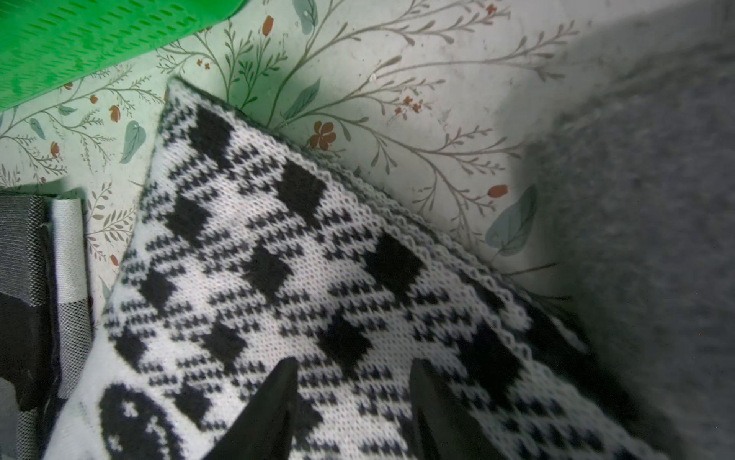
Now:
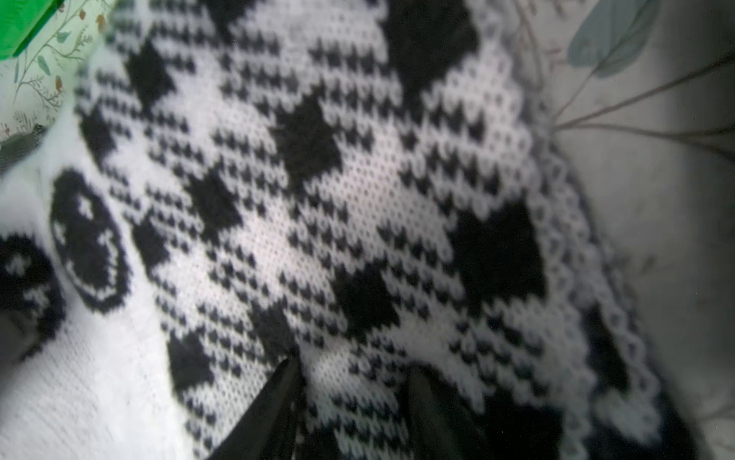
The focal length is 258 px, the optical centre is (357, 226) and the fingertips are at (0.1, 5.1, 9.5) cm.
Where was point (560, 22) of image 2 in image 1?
[481, 218]
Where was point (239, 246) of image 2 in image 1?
[250, 362]
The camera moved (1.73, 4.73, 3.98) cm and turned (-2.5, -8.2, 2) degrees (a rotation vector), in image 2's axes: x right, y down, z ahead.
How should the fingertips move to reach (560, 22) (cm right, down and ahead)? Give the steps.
In image 1: (481, 218)
Lens distortion: small
Without the rotation = (481, 218) rotated by (2.5, 8.2, -2) degrees = (530, 200)
Disparity in y = 200 - 22 = 178 px
Pixels from centre = 200 - 226 = -26 px
Depth = (focal length × move down - pixels from centre × move ahead) / disparity = (258 × 4.73 - (-26) × 3.98) / 178 = (1220.34 - (-103.48)) / 178 = 1323.82 / 178 = 7.4 cm
Right of the camera ≈ 5.9 cm
Down from the camera ≈ -5.5 cm
From the fingertips = (right, down, depth) - fingertips = (5.9, -5.5, 7.4) - (0.1, 5.1, 9.5) = (5.8, -10.6, -2.1) cm
Between the fingers? no
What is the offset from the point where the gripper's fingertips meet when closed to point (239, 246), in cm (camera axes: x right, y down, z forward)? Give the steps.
In image 1: (250, 362)
Lens distortion: small, but non-square pixels can throw off triangulation
Estimated depth ≈ 9.3 cm
Right of the camera = (x - centre x) × depth / focal length = (239 - 357) × 9.3 / 258 = -4.3 cm
Down from the camera = (y - centre y) × depth / focal length = (246 - 226) × 9.3 / 258 = 0.7 cm
From the fingertips = (right, down, depth) - fingertips = (-4.3, 0.7, 9.3) - (0.1, 5.1, 9.5) = (-4.4, -4.4, -0.2) cm
Between the fingers? no
